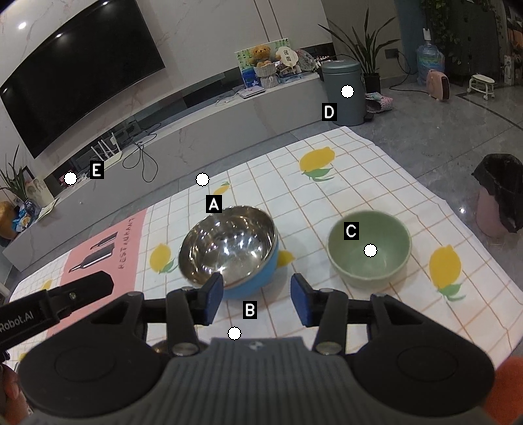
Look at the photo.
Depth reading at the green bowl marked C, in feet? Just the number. 0.9
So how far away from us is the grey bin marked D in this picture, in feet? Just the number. 3.9
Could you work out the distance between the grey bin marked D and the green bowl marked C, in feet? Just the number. 4.1
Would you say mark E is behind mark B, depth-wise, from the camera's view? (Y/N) Y.
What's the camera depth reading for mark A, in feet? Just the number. 4.6
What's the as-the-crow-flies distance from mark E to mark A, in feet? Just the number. 3.7
